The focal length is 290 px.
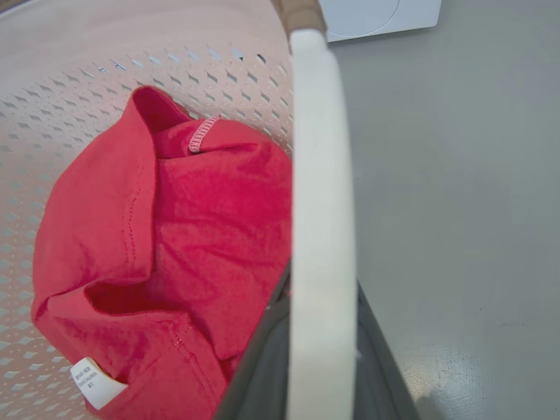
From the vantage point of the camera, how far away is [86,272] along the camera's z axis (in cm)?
16.0

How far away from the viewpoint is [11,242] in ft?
0.707

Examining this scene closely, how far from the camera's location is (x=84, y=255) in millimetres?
161

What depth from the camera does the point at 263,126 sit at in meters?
0.173

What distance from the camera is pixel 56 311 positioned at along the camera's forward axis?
0.497 ft
